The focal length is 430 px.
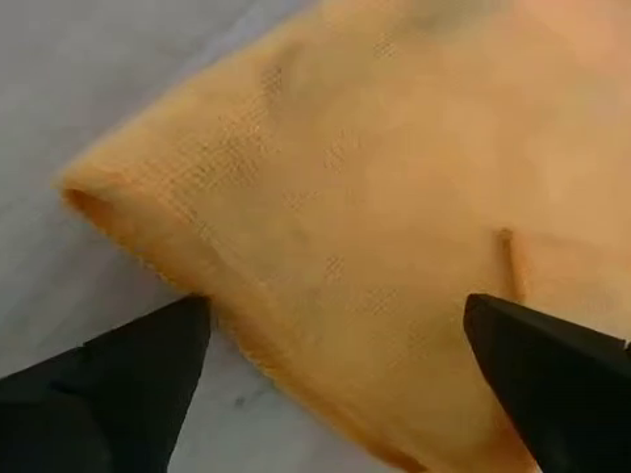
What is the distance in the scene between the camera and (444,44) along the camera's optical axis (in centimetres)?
14.6

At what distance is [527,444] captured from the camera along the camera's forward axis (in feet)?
0.296

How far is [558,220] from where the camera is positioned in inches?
6.10

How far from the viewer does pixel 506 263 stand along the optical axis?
143 millimetres

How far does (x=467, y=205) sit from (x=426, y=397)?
0.061 m

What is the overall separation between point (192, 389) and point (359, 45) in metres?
0.108

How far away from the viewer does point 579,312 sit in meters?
0.152

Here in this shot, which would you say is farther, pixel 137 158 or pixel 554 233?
pixel 554 233

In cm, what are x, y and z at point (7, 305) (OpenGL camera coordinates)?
(-7.0, -1.6, -9.1)

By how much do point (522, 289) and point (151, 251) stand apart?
11.7 centimetres

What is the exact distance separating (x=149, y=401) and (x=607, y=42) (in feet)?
0.677

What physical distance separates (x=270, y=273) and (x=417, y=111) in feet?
0.240

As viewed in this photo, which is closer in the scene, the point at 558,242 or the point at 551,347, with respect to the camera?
the point at 551,347

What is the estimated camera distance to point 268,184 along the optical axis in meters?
0.111

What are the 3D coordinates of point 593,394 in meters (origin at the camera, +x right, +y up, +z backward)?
(0.045, -0.026, -0.072)

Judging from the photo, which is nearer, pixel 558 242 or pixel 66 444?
pixel 66 444

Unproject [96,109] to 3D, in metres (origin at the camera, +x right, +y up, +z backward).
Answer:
(-0.057, 0.033, -0.106)

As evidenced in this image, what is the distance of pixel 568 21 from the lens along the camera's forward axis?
17.1 cm

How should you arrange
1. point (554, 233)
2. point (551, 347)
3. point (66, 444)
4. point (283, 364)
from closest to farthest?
1. point (66, 444)
2. point (551, 347)
3. point (283, 364)
4. point (554, 233)

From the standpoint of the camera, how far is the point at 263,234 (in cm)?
10.9

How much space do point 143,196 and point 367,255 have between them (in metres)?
0.063

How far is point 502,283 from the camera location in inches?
5.56

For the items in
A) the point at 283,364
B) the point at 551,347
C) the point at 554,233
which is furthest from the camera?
the point at 554,233
